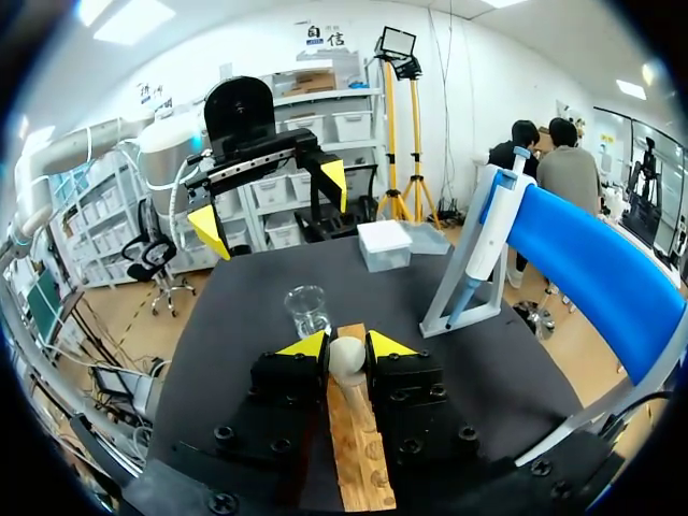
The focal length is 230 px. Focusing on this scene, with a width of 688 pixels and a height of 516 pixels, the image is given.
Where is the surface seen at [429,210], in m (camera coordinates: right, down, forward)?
(0.914, -0.475, 2.428)

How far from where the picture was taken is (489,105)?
75.85 inches

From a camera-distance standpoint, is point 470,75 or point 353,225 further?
point 470,75

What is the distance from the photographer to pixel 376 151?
190.1cm

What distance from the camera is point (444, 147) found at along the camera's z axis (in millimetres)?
2144

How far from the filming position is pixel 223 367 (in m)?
0.319

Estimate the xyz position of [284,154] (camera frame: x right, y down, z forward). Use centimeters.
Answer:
(-6.3, -9.6, 20.1)

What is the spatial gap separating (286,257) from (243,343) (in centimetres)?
29.8

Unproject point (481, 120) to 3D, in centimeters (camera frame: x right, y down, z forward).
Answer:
(157.3, -155.9, 202.6)

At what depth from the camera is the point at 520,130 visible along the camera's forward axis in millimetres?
1047

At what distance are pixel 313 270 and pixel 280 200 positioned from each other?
4.413ft

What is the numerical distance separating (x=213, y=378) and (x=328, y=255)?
0.415m

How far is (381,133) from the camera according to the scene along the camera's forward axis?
1.660 metres

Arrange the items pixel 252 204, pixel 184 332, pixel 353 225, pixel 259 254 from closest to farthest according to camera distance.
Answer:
pixel 184 332 → pixel 259 254 → pixel 353 225 → pixel 252 204

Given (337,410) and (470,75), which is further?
(470,75)

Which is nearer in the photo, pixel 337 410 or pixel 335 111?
pixel 337 410

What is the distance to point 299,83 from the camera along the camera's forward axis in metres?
1.498

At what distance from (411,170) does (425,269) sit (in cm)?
198.3

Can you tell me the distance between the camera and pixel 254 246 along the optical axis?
1.902m

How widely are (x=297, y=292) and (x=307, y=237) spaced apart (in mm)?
1232

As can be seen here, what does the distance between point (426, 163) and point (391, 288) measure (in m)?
2.165

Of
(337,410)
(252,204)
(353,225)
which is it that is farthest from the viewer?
(252,204)

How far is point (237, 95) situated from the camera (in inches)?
5.72
